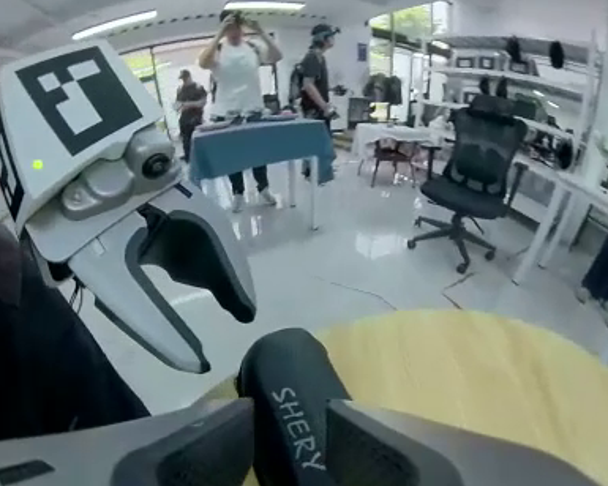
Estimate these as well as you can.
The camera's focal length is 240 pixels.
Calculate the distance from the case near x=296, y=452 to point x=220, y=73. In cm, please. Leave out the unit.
230.7
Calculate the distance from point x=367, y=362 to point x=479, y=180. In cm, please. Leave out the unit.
195.2
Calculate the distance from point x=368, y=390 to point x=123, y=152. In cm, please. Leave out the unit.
22.9
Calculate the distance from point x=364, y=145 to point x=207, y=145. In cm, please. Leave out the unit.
187.6
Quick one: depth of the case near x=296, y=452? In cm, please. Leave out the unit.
8.6
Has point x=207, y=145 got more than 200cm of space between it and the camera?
nope
